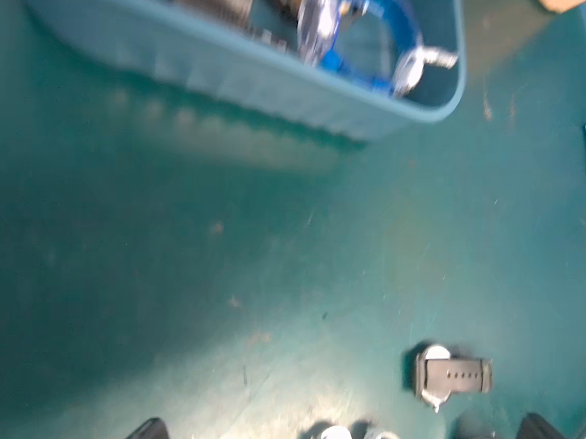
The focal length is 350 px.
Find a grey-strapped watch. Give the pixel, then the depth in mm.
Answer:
[450, 375], 232 mm

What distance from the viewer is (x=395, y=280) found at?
242 millimetres

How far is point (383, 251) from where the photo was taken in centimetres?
24.1

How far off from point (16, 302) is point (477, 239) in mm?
302

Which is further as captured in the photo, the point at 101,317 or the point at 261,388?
the point at 261,388

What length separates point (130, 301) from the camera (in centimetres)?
17.4

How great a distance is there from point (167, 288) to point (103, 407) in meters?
0.051

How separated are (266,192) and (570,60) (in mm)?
493

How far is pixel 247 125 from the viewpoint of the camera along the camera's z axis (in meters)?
0.212

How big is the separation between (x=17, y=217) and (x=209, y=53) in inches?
4.00

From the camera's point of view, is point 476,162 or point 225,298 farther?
point 476,162

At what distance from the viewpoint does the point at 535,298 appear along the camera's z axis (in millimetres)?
314

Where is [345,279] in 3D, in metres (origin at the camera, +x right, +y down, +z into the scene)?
(0.036, 0.037, 0.225)

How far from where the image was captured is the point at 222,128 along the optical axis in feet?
0.674

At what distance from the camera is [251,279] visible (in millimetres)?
199

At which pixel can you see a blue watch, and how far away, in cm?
(369, 25), 26.4 cm

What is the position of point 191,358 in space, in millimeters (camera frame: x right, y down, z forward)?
(-48, 64, 181)

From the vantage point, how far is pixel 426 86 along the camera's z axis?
0.765ft
